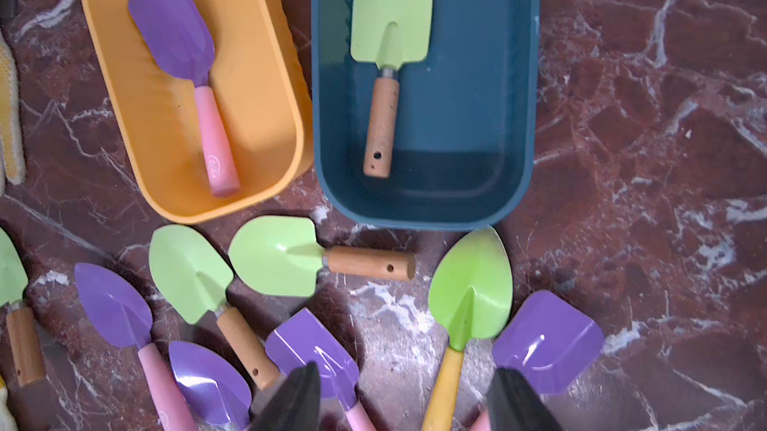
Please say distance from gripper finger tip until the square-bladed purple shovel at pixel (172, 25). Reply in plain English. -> The Euclidean distance from the gripper fingertips to the square-bladed purple shovel at pixel (172, 25) is 39.7cm.
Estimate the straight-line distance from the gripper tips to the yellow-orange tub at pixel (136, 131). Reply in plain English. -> The gap between the jaw tips and the yellow-orange tub at pixel (136, 131) is about 35.3cm.
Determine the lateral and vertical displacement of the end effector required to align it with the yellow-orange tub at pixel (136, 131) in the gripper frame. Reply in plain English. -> To line the gripper up with the yellow-orange tub at pixel (136, 131) in its own frame, it should move 24.1cm left and 3.8cm down.
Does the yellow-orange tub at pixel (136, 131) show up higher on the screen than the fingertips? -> Yes.
